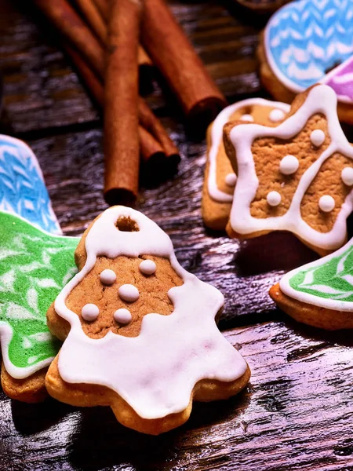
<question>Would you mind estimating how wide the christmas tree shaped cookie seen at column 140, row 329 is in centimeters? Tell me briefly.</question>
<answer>Just about 7.1 centimeters.</answer>
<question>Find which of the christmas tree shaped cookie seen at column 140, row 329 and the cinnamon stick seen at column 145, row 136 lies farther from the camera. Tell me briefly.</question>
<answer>The cinnamon stick is further.</answer>
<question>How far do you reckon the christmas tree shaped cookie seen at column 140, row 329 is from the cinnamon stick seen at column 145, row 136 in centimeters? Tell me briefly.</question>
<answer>Roughly 10.0 centimeters in a straight line.</answer>
